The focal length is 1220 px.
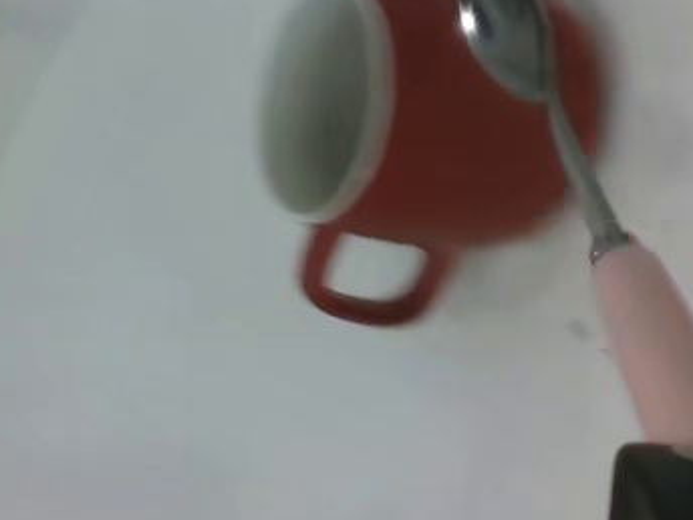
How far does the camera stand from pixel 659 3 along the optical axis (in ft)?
1.242

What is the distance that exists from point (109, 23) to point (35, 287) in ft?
0.667

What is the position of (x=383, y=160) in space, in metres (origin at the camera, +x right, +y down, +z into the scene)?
(0.011, -0.028, 0.349)

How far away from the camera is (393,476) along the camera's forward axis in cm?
48.6

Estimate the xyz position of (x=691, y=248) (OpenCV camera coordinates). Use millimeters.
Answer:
(100, -4, 366)

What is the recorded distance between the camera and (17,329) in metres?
0.871

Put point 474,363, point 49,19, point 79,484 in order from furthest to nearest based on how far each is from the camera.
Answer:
point 49,19 > point 79,484 > point 474,363

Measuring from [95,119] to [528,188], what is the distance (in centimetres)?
43.9

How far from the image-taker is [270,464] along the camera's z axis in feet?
1.856

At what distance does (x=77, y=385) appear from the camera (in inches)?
30.34

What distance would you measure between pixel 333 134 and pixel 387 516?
165 millimetres

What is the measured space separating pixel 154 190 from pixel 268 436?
18.1 cm

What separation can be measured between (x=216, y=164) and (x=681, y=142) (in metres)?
0.299

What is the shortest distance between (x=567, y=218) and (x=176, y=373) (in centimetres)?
30.2

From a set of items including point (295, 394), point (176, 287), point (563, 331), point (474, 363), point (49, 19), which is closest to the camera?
point (563, 331)

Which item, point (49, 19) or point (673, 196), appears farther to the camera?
point (49, 19)

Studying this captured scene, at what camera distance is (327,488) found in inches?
20.71

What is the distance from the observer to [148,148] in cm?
68.9

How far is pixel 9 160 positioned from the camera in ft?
2.945

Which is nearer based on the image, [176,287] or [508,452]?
[508,452]

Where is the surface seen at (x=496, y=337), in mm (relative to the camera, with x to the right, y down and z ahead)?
(52, 27, 436)

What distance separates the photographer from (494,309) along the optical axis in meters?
0.438

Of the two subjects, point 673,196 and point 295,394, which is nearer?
point 673,196
